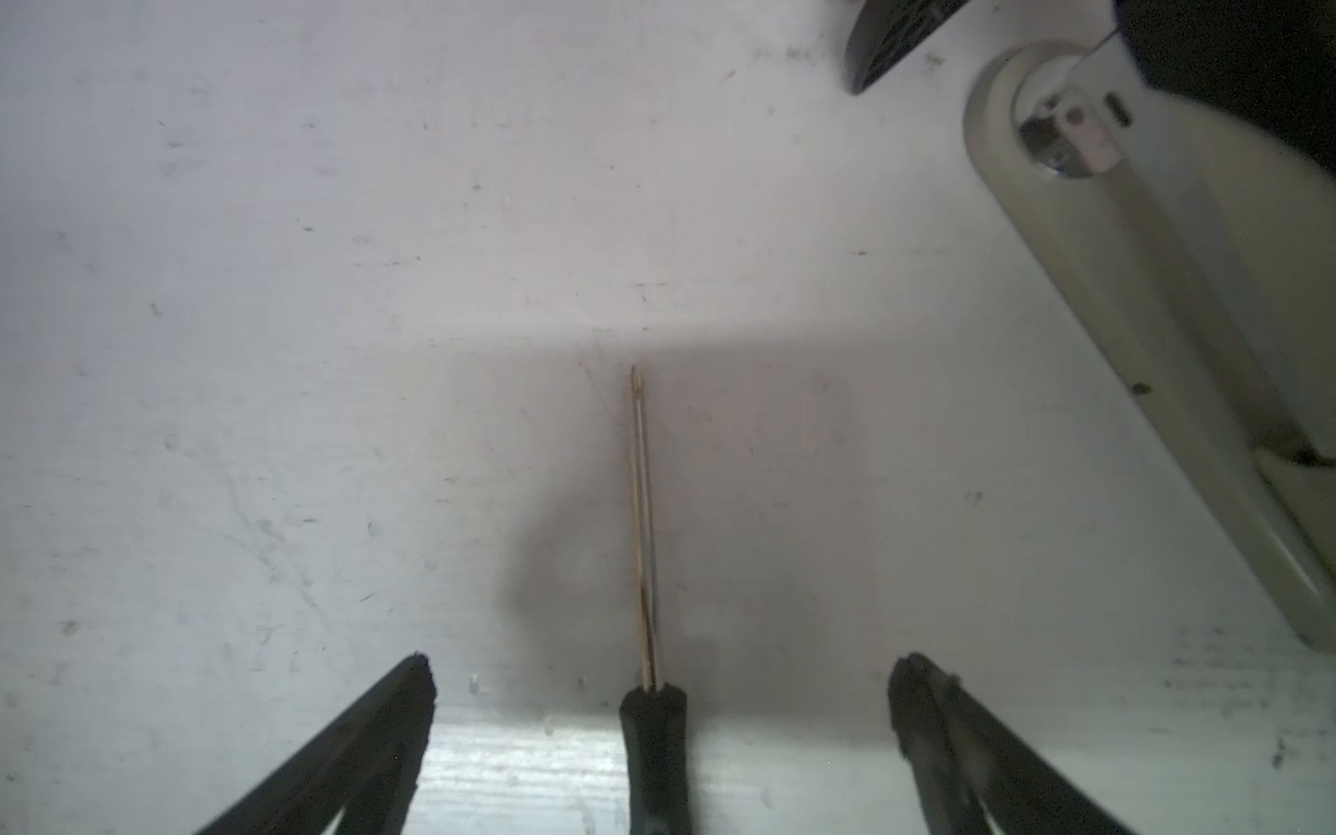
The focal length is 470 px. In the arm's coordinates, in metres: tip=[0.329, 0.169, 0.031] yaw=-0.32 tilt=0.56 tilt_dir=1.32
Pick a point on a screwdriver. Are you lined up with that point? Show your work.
Screwdriver: pixel (651, 711)
Where the gripper would land: (664, 638)
Offset right in the picture ≈ -0.003 m
Offset up in the picture ≈ -0.011 m
Picture right, in the arm's axes = (cos(yaw), sin(yaw)) = (cos(-0.32), sin(-0.32)) = (0.949, -0.315)
Picture up, in the arm's axes = (-sin(yaw), cos(yaw)) = (0.315, 0.949)
Move = offset right · picture right + offset up · picture up = -0.003 · (0.949, -0.315) + (-0.011) · (0.315, 0.949) = (-0.006, -0.009) m
Goal = tip + move = (0.329, 0.169) + (-0.006, -0.009) = (0.323, 0.160) m
Length of the move = √((-0.006)² + (-0.009)²) = 0.011 m
Lined up (within 0.02 m)? 0.011 < 0.02, so yes
